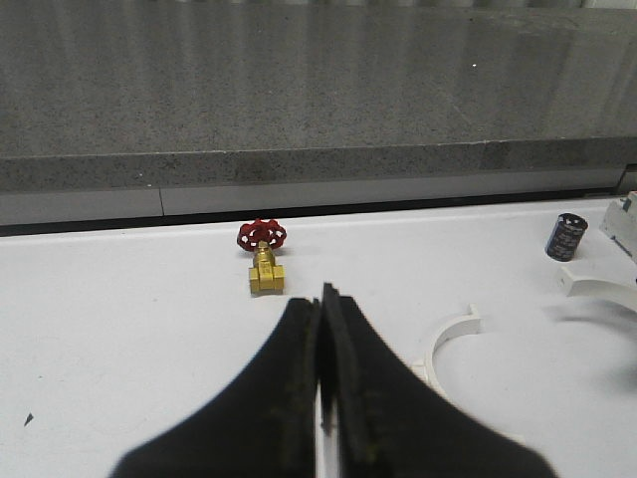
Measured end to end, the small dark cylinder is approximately 0.052 metres.
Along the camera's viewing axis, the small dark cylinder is 0.510 metres out.
